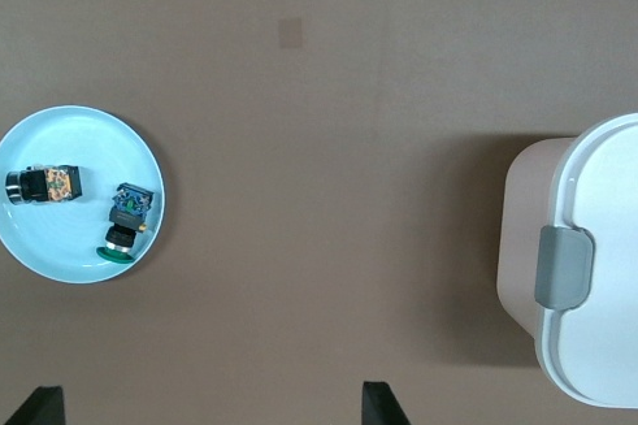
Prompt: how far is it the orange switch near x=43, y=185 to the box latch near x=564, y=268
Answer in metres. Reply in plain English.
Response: Somewhere around 0.469 meters.

